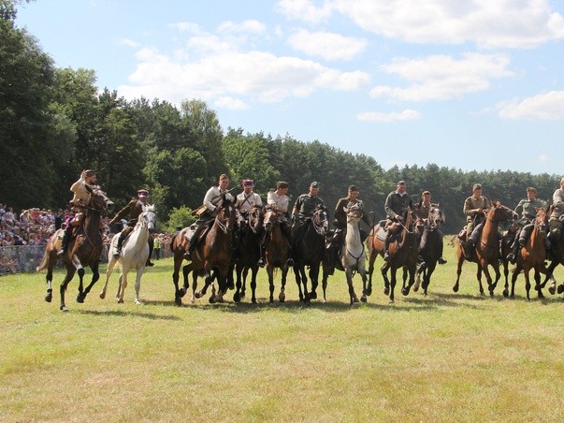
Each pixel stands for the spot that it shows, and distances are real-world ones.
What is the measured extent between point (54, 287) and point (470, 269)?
18941 millimetres

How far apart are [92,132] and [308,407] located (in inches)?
2627

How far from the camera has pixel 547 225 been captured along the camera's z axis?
19.3 m

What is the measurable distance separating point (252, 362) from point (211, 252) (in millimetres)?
6435

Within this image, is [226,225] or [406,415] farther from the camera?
[226,225]

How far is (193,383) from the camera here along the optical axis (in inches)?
387

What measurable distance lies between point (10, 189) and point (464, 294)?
37.9m

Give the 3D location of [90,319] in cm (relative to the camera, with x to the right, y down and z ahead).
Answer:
(-414, 233, 1586)

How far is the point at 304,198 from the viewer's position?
18669 millimetres

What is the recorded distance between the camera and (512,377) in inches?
387

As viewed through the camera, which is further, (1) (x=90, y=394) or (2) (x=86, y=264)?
(2) (x=86, y=264)

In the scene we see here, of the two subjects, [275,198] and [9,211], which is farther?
[9,211]

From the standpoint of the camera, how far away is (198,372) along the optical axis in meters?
10.4

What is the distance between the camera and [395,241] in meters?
19.4

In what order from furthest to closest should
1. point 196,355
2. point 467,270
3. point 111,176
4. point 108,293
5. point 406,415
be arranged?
point 111,176
point 467,270
point 108,293
point 196,355
point 406,415

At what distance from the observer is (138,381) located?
996cm

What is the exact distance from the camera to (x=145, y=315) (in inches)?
649

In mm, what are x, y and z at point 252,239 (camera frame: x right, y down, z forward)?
(-760, 701, 18646)

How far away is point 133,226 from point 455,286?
9383 mm

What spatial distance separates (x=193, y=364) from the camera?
11.0 m

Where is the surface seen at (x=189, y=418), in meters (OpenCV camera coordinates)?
(-1.03, 2.30, 8.16)

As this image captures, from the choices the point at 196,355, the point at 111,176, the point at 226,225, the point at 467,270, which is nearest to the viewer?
the point at 196,355

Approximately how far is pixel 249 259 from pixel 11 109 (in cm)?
3625
